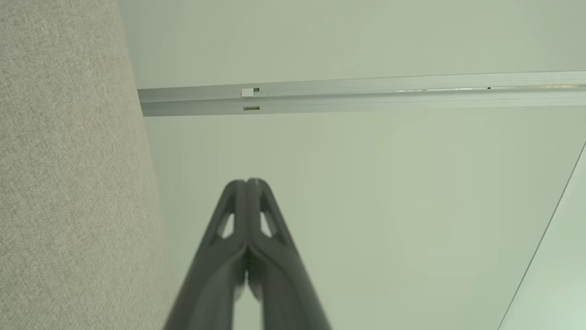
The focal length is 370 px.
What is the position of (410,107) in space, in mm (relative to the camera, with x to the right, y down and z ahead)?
(250, -125, 824)

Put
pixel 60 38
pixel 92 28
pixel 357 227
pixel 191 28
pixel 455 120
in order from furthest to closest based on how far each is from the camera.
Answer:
1. pixel 357 227
2. pixel 455 120
3. pixel 191 28
4. pixel 92 28
5. pixel 60 38

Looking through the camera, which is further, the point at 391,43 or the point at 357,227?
the point at 357,227

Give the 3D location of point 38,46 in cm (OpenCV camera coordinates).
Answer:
(-16.0, -7.6, 20.9)

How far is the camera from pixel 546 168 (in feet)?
3.093

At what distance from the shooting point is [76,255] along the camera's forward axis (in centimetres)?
24.8

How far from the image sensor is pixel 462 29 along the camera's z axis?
0.754 metres

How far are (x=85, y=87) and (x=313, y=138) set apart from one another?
613mm

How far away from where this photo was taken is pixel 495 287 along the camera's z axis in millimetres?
1146

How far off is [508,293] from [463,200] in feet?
1.346

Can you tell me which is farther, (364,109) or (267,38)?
(364,109)

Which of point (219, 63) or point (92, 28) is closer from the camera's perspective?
point (92, 28)

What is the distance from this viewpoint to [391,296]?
114.3cm

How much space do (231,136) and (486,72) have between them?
0.542m

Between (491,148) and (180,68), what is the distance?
2.359 ft

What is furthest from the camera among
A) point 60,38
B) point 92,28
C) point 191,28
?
point 191,28

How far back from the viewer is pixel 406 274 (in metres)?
1.094

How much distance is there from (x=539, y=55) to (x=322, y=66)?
1.424ft

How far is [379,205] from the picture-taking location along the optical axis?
0.958 metres

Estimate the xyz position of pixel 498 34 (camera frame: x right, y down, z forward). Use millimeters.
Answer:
(398, -255, 766)

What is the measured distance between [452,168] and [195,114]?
613 millimetres

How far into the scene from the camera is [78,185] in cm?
25.3

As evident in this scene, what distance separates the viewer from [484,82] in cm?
80.0
